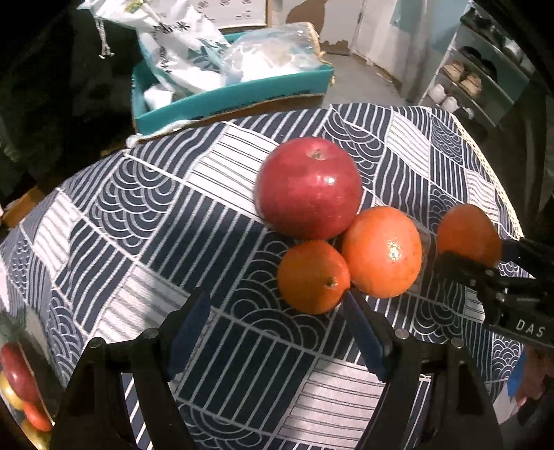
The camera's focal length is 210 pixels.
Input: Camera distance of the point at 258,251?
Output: About 15.1 cm.
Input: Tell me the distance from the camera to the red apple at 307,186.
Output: About 11.2 cm.
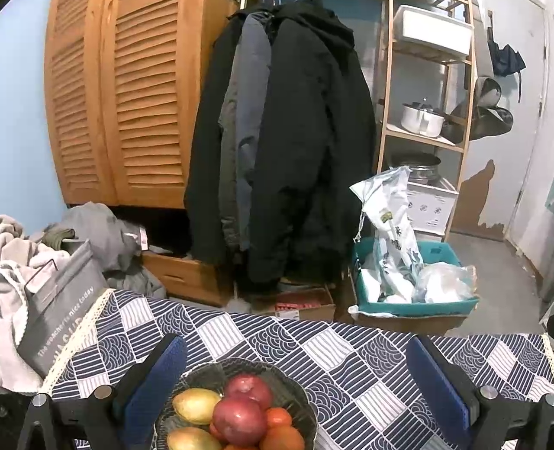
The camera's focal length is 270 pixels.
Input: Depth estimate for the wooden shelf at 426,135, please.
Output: About 72.4 cm.
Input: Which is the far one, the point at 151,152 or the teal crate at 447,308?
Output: The point at 151,152.
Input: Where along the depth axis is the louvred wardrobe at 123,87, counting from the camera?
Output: About 63.5 cm.
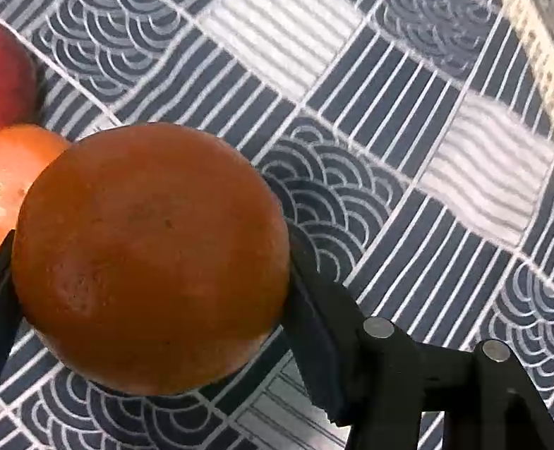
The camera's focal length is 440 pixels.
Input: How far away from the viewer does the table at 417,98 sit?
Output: About 23.5 cm.
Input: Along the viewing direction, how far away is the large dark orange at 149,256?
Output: About 8.2 cm.
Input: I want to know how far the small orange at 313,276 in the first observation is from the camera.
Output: About 11.2 cm.
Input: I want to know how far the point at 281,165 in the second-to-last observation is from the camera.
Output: About 57.1 cm.
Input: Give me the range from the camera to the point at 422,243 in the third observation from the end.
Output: About 16.8 cm.
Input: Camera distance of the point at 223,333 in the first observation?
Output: About 12.7 cm.
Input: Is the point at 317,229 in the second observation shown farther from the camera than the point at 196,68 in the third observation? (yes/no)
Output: Yes.
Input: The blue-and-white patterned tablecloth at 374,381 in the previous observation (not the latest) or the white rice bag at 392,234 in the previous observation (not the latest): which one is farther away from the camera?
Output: The white rice bag.
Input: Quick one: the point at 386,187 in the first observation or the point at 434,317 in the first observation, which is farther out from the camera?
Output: The point at 386,187 in the first observation.
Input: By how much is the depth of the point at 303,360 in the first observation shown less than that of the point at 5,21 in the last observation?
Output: 6.7 cm.
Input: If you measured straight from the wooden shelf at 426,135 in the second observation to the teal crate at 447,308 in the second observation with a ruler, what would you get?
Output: About 53.5 cm.
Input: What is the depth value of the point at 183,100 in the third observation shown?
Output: About 21.3 cm.
